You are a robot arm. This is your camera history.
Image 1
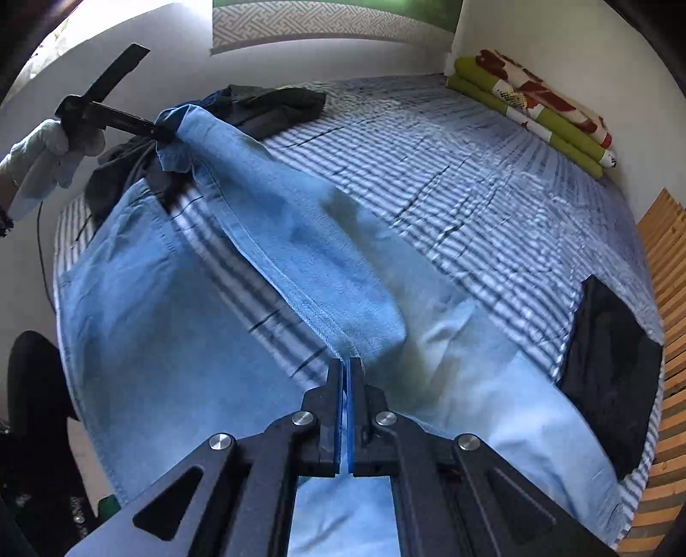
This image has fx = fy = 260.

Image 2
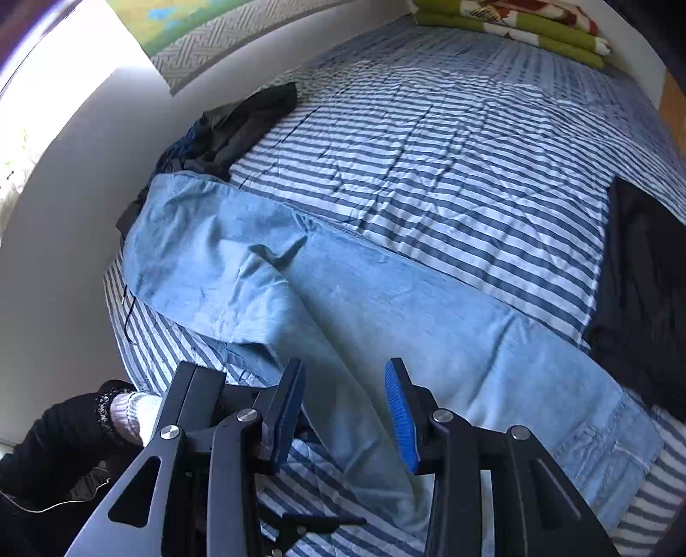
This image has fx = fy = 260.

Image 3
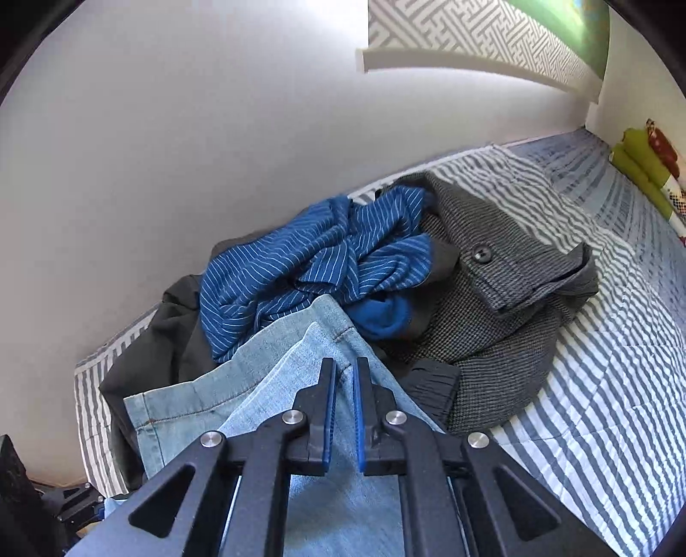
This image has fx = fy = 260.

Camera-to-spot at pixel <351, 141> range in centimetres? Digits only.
31.6

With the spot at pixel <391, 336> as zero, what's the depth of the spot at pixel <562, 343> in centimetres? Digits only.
3.8

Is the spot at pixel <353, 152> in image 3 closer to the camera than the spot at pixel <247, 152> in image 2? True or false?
True

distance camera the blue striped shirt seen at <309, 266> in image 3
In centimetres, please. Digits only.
18.1

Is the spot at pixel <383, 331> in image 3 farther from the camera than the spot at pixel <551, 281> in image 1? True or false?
False

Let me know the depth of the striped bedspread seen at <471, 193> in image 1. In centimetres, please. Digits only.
40.0

